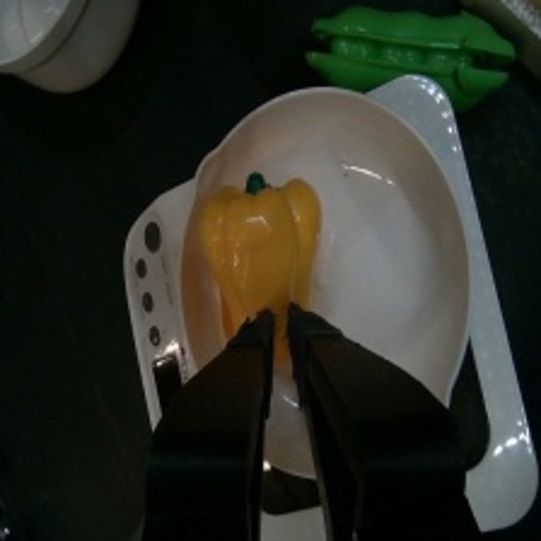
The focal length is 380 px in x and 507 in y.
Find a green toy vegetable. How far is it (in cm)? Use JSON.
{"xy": [411, 47], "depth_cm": 17.0}
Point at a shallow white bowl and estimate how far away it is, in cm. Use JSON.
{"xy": [399, 264], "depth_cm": 16.1}
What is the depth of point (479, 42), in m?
0.16
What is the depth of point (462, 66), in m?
0.16
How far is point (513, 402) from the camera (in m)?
0.15
